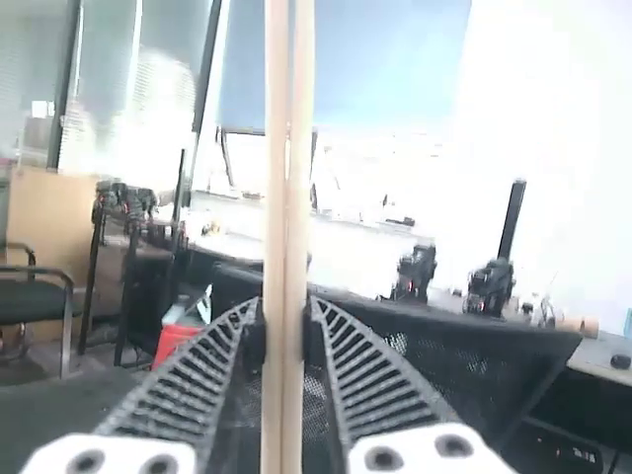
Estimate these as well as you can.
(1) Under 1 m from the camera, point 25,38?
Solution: no
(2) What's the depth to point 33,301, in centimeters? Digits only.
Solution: 171.1
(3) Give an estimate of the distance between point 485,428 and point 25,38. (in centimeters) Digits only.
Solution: 263.2
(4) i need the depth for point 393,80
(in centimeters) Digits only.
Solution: 224.8
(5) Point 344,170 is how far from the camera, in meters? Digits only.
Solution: 2.395
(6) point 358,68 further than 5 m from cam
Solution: no
